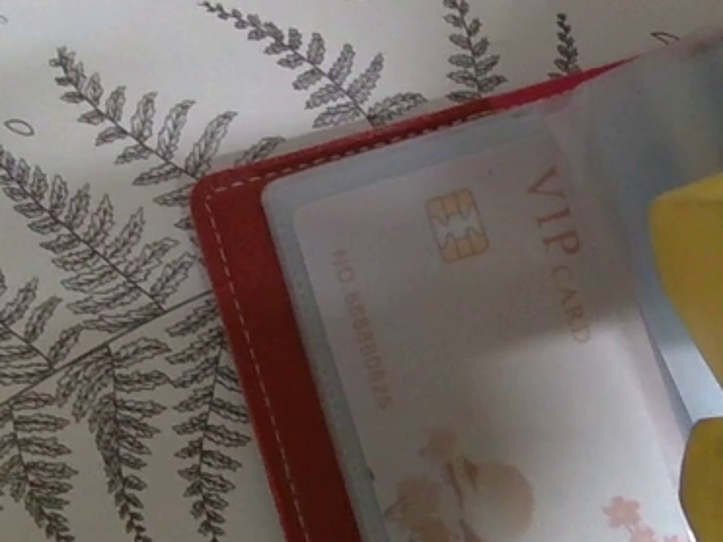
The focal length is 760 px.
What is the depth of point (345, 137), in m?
0.142
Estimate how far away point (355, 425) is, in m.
0.129
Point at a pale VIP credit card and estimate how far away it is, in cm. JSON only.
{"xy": [507, 435], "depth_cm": 13.1}
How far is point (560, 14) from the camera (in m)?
0.148
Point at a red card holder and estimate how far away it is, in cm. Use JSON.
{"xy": [244, 266], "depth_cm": 13.4}
